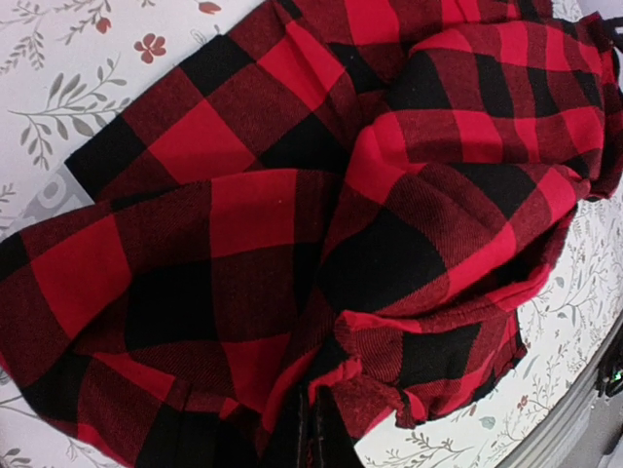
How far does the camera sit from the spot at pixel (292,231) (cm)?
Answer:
about 14.9 cm
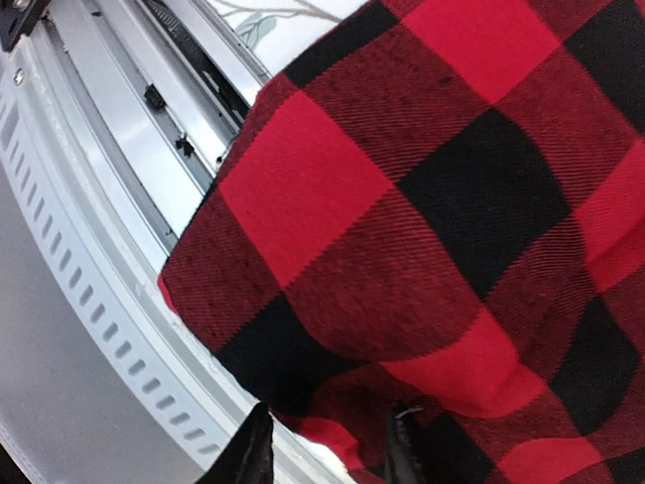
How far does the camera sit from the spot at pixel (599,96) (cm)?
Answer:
about 7.7 cm
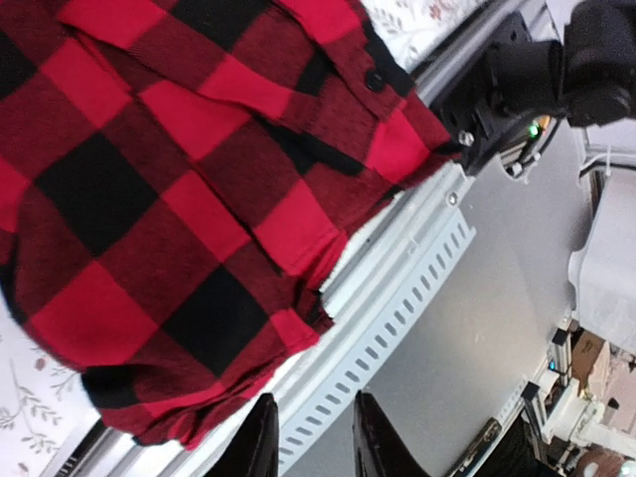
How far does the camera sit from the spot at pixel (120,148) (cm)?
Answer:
about 11.8 cm
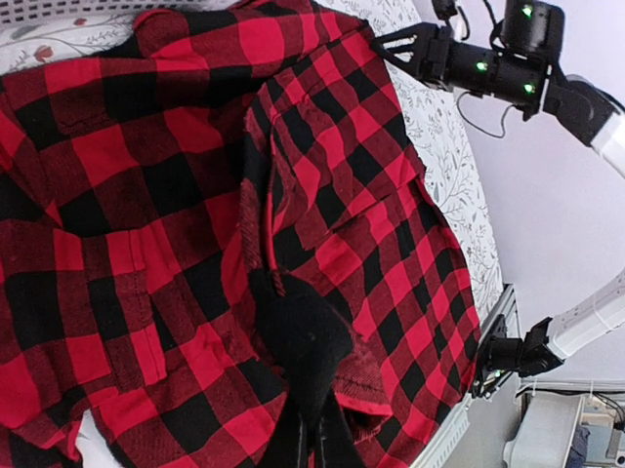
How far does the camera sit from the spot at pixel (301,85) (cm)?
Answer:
about 30.6 cm
